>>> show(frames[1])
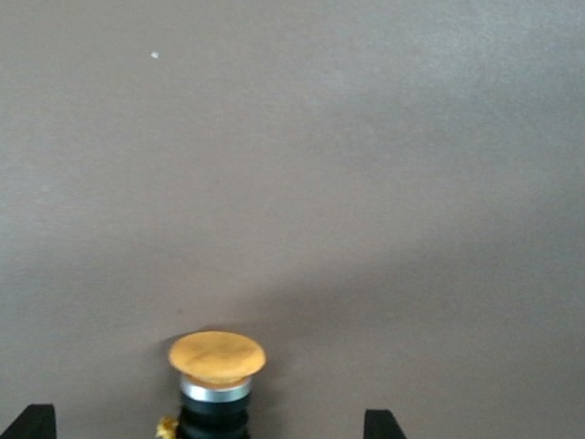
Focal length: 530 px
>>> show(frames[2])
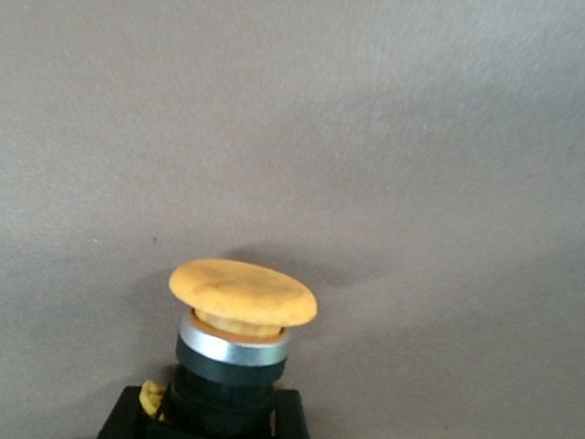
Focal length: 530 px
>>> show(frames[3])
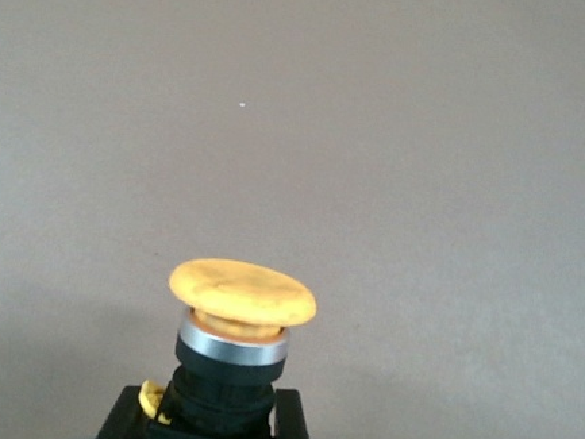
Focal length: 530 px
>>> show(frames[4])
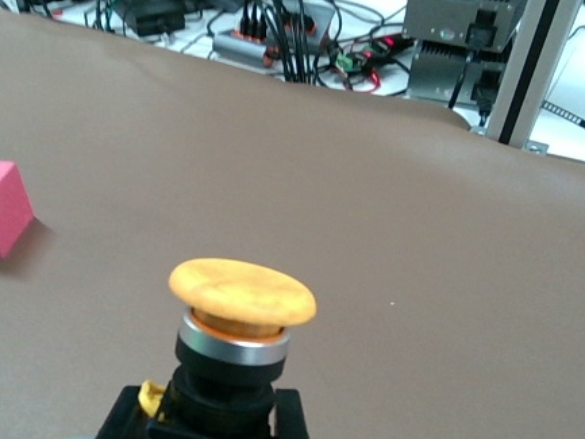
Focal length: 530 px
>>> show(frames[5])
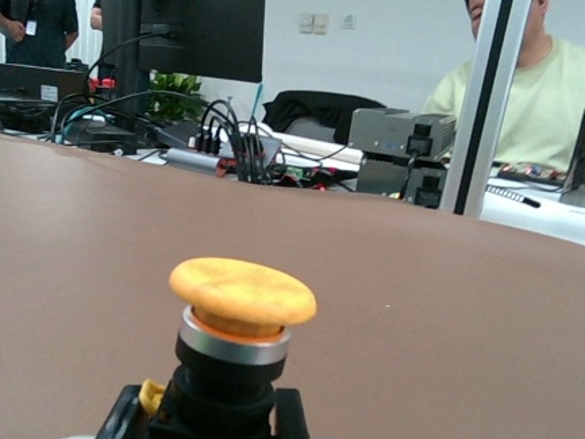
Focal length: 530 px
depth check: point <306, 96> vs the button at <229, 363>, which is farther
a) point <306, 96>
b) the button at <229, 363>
a
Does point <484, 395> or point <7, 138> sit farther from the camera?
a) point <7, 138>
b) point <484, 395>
a
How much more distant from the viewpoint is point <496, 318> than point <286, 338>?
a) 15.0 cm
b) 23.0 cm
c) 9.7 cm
b
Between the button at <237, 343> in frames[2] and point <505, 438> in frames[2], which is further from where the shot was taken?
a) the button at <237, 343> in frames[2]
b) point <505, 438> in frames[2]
b
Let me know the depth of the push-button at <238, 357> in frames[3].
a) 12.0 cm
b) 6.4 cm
a
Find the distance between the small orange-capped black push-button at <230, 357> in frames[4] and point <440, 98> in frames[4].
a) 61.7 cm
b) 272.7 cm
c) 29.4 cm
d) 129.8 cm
a
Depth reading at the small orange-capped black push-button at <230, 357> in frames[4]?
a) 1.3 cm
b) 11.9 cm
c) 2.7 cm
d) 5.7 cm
b
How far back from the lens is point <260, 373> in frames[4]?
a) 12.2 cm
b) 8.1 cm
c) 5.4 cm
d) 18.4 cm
a
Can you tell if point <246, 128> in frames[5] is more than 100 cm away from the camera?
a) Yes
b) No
b
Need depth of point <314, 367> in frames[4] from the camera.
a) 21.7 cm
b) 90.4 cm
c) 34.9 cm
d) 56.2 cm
c
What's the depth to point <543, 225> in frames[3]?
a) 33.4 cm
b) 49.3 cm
a
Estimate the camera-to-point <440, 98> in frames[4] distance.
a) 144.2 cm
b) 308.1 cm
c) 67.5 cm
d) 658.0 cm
c
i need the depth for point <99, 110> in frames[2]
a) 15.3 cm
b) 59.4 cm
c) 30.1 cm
a
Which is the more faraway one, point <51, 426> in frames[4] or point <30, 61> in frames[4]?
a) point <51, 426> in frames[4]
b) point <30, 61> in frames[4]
b
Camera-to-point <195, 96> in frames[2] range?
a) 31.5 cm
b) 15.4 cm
b
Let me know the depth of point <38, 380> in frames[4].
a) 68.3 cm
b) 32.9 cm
b
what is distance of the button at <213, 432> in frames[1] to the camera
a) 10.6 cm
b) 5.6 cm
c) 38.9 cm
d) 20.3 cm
d
